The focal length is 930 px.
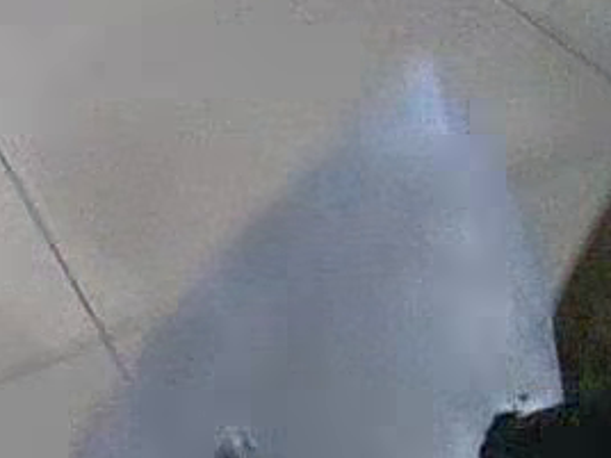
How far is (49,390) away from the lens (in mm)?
661

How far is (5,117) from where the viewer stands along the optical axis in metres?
0.84

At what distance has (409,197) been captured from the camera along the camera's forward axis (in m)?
0.27

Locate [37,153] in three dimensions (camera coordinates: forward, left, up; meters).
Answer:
(0.817, 0.238, 0.068)

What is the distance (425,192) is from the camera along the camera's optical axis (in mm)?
268

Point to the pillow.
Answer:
(370, 377)

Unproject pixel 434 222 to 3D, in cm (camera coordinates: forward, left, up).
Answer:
(25.8, -3.3, 0.1)

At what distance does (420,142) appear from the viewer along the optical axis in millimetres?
286

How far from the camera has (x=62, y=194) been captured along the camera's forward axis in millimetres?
790

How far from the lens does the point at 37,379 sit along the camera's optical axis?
666 millimetres

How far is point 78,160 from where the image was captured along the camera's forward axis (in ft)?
2.68
